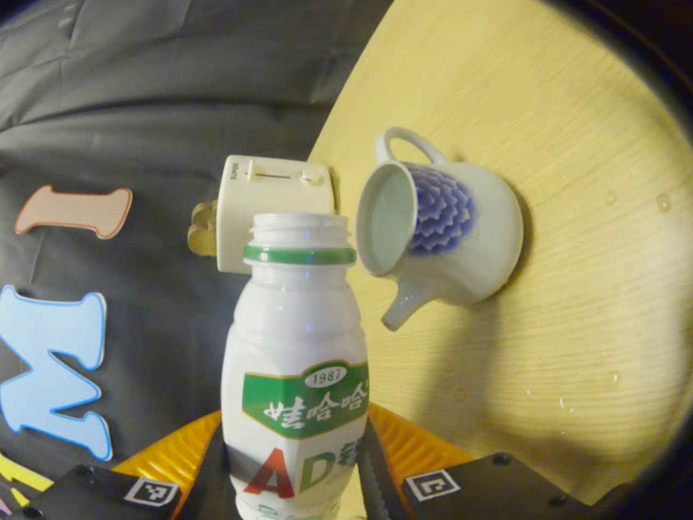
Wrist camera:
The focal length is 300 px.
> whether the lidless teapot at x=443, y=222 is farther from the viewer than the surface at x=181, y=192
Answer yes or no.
No.
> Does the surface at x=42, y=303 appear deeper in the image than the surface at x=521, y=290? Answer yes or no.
Yes.
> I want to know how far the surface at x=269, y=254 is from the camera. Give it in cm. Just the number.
8.8
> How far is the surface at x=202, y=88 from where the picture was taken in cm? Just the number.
57.0
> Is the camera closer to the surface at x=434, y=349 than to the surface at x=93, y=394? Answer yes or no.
Yes.
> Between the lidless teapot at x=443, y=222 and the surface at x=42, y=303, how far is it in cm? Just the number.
70.1
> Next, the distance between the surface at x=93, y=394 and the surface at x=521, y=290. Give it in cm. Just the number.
65.5
